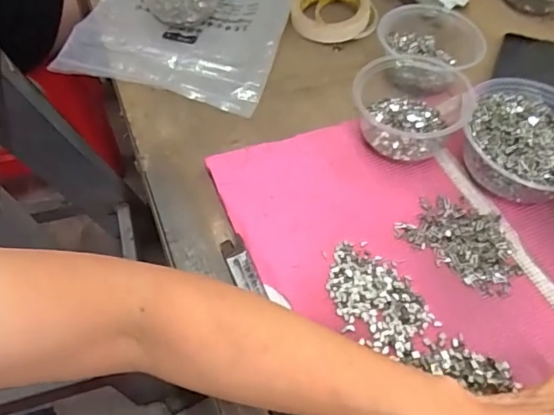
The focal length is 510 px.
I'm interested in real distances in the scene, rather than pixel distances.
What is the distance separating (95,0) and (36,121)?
273 mm

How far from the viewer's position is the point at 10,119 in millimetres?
798

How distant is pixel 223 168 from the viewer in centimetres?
48.6

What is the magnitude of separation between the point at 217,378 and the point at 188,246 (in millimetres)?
164

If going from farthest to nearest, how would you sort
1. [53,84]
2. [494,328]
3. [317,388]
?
[53,84]
[494,328]
[317,388]

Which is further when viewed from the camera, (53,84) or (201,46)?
(53,84)

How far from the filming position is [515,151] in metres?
0.454

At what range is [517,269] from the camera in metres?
0.443

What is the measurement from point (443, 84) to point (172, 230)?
0.330 meters

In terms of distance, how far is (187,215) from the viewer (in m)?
0.482

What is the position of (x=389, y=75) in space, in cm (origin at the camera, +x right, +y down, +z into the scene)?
(12.2, -14.3, 53.7)

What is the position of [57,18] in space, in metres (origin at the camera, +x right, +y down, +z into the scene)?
(-0.387, -0.336, 0.899)

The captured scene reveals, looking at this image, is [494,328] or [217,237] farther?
[217,237]

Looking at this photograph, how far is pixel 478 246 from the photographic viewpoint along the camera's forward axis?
448 millimetres

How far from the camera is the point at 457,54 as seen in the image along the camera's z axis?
619 mm

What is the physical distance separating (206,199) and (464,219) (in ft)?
0.798

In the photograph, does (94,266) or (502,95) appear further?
(502,95)

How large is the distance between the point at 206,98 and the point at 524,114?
326 millimetres

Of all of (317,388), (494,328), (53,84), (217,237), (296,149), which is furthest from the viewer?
(53,84)

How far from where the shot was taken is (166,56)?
1.901ft

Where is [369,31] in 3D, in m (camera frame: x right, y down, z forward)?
(0.117, -0.222, 0.626)

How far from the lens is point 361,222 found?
1.529 feet

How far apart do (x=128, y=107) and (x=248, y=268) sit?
0.792 ft
